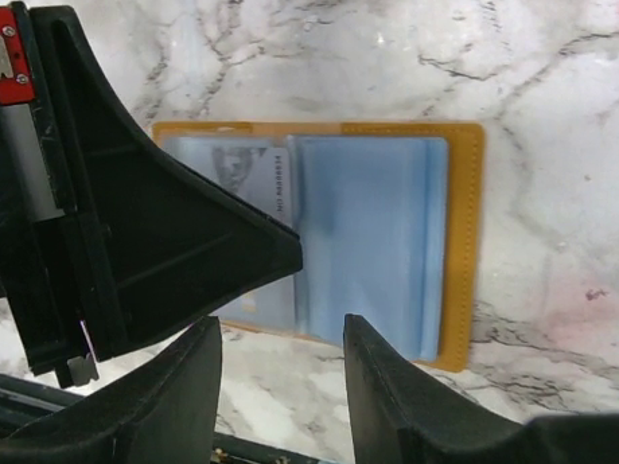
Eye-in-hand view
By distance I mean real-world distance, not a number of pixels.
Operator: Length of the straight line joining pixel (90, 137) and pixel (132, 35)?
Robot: Approximately 0.142 meters.
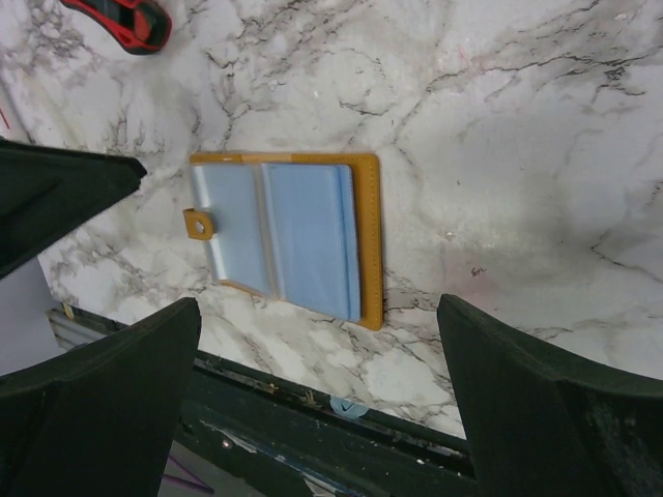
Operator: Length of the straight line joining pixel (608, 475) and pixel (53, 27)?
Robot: Approximately 0.498 meters.
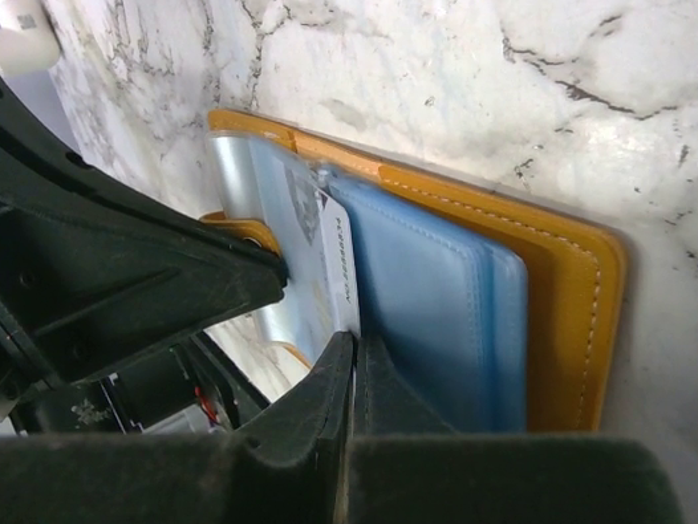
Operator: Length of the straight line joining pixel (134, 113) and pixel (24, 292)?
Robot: Approximately 0.177 meters.
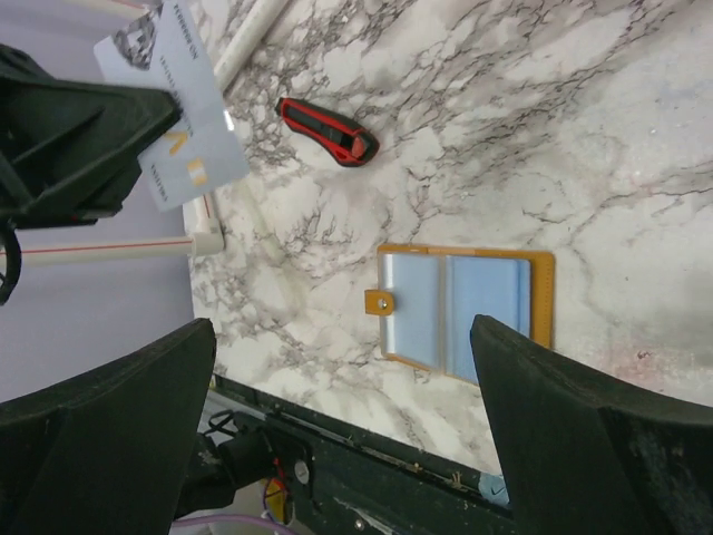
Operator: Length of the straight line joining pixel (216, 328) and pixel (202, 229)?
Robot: Approximately 0.168 meters.
